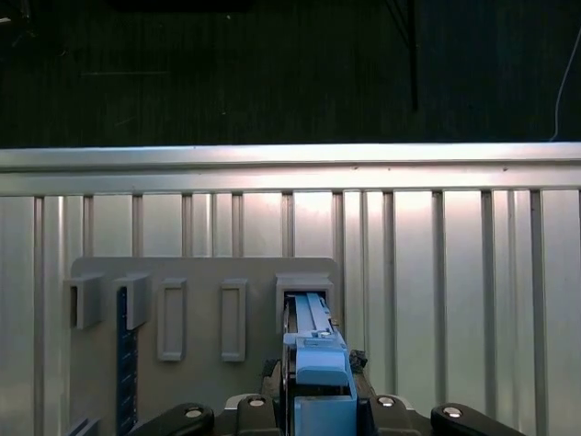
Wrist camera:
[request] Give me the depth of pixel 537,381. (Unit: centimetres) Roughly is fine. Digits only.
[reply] 29
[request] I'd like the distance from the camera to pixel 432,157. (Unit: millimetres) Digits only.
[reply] 291
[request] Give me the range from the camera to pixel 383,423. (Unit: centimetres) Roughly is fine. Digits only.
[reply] 10
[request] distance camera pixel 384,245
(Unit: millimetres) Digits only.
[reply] 290
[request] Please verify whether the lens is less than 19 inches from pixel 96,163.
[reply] yes
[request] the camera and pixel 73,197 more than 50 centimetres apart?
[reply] no
